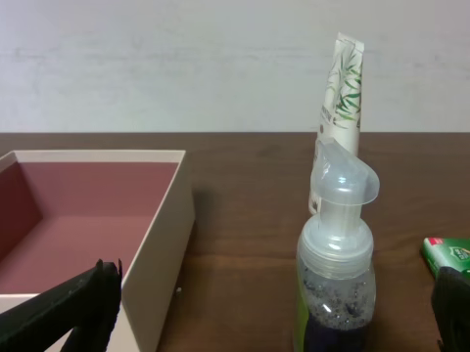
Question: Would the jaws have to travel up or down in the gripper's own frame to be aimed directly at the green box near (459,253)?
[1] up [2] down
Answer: [2]

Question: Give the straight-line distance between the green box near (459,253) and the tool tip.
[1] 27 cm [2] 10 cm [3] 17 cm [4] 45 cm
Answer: [1]

